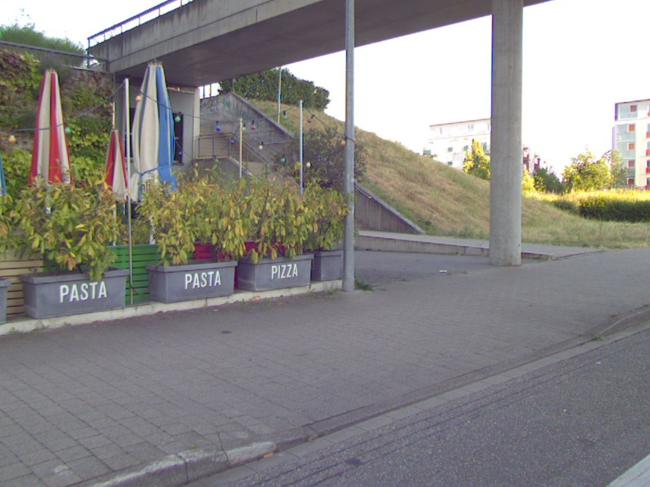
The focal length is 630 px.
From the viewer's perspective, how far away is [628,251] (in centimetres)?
1511

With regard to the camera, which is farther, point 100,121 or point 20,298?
point 100,121

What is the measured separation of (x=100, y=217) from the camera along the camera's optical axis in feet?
21.9

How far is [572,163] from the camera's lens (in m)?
70.9

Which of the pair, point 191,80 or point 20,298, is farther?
point 191,80

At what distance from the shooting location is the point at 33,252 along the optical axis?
21.6ft

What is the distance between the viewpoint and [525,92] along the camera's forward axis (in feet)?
41.3

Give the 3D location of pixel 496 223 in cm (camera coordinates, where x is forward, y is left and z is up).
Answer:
(1268, -337, 39)

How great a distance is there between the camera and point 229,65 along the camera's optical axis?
20.3 metres

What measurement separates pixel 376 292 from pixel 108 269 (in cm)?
364

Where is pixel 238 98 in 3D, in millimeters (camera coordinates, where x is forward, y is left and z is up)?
(26689, 3730, 6015)

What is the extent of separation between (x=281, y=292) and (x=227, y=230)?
129cm

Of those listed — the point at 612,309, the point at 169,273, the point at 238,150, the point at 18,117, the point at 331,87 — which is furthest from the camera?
the point at 331,87

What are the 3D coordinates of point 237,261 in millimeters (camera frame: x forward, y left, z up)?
(8478, 1188, -238)

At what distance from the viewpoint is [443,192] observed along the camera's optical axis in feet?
85.3

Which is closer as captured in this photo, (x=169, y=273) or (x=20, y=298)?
(x=20, y=298)

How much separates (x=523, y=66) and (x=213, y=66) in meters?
11.2

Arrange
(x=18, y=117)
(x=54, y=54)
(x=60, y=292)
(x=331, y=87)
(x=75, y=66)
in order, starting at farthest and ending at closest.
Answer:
(x=331, y=87) → (x=54, y=54) → (x=75, y=66) → (x=18, y=117) → (x=60, y=292)

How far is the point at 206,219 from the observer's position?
758 centimetres

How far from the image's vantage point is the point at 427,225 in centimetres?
2069

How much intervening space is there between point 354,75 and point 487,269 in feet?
14.9

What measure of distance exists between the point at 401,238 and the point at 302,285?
324 inches

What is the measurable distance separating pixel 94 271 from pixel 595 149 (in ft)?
244
